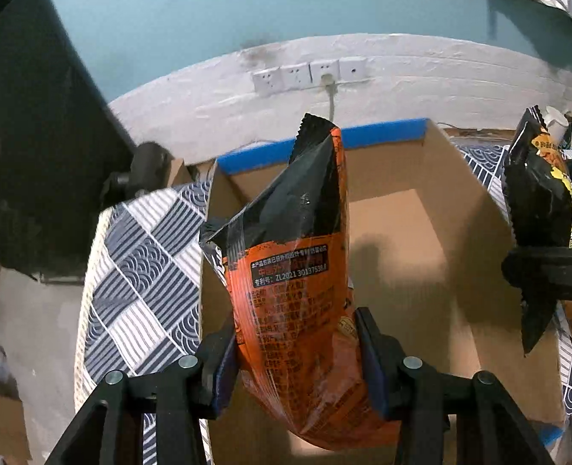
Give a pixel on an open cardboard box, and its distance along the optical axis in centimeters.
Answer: column 385, row 134, 23.5 centimetres
